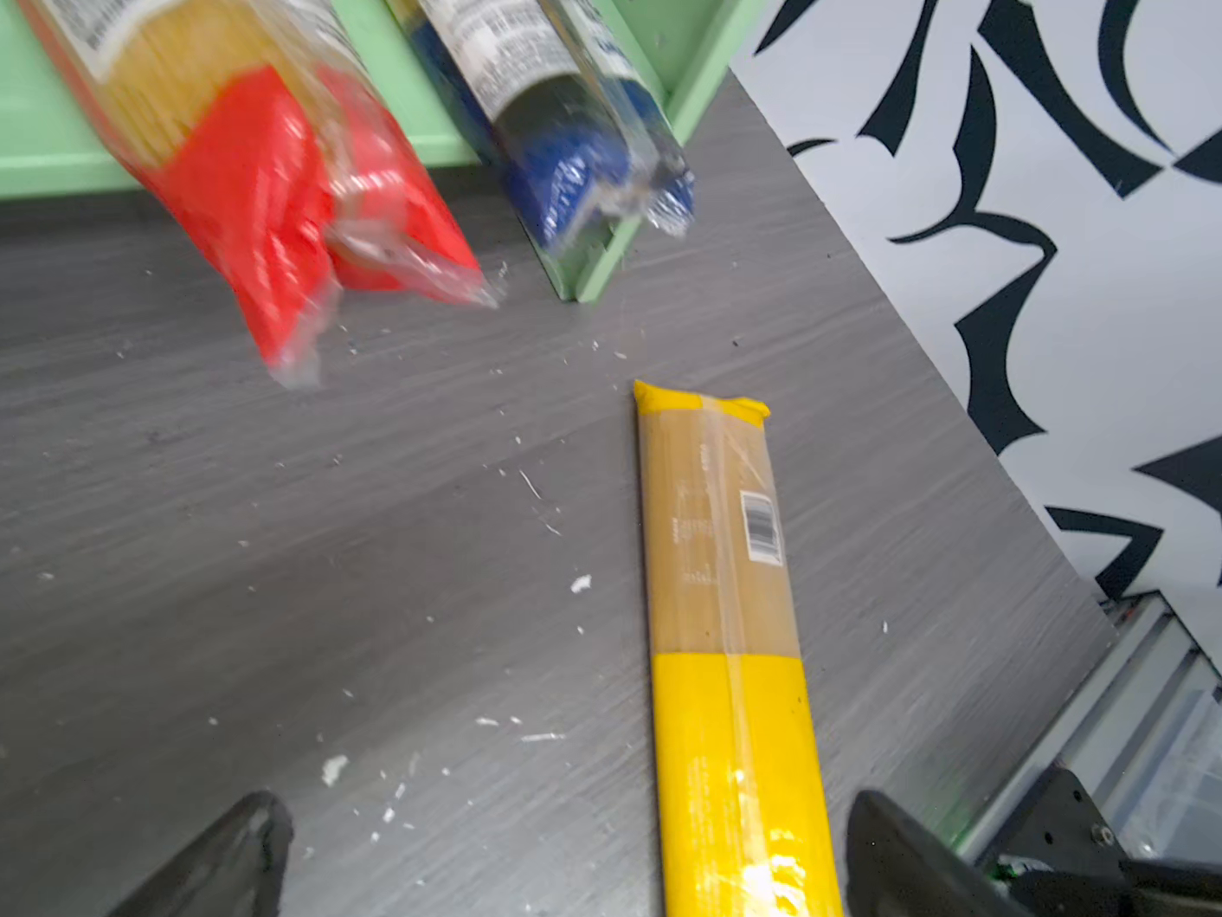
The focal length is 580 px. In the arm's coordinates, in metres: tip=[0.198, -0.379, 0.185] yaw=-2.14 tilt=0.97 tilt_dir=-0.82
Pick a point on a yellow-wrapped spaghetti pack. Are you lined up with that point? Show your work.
Yellow-wrapped spaghetti pack: pixel (753, 896)
Spot straight below the gripper: (409, 817)
Error right in the image ≈ 0.145 m
Error up in the image ≈ -0.030 m
Image right, in the arm's axes = (cos(yaw), sin(yaw)) = (cos(-2.14), sin(-2.14)) = (-0.539, -0.842)
Image up, in the arm's axes = (-sin(yaw), cos(yaw)) = (0.842, -0.539)
Move = error right × image right + error up × image up = 0.145 × (-0.539, -0.842) + (-0.030) × (0.842, -0.539) = (-0.103, -0.106) m
Goal = tip + move = (0.198, -0.379) + (-0.103, -0.106) = (0.095, -0.485) m
Distance to move = √((-0.103)² + (-0.106)²) = 0.148 m
Lined up (within 0.02 m)? 0.148 ≥ 0.02, so no
